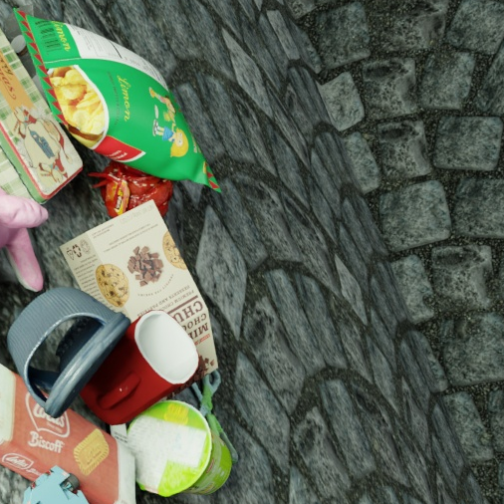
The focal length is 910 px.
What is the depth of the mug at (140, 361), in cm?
92.0
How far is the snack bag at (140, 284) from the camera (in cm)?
102.3
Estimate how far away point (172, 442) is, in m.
0.938
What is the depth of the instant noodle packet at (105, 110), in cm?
106.3
